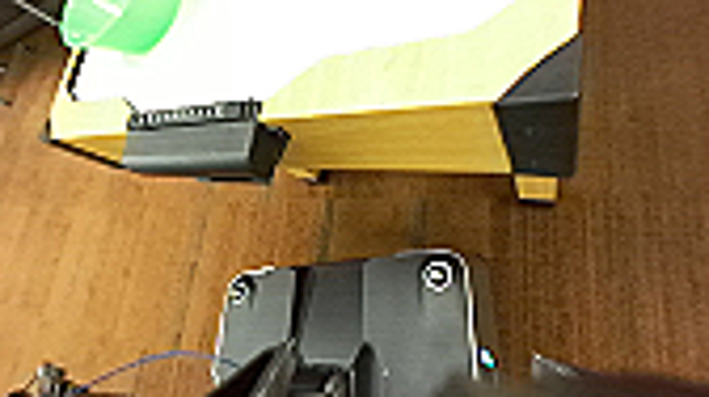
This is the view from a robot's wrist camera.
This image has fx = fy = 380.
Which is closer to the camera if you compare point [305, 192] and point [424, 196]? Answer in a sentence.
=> Of point [305, 192] and point [424, 196], the camera is closer to point [424, 196].
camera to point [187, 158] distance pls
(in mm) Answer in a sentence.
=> The z-distance from the camera to point [187, 158] is 429mm.
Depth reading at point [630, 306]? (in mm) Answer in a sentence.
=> The estimated depth of point [630, 306] from the camera is 809mm.
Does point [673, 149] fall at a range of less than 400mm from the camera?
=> No
